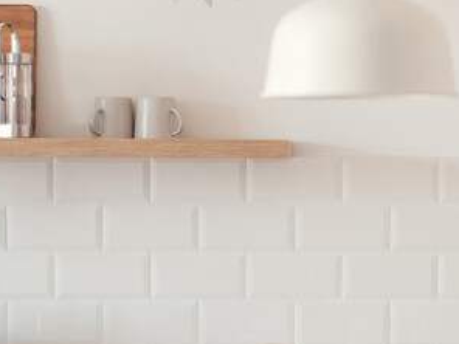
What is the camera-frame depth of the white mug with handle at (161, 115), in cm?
341.6
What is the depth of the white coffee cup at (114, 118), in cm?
341.8
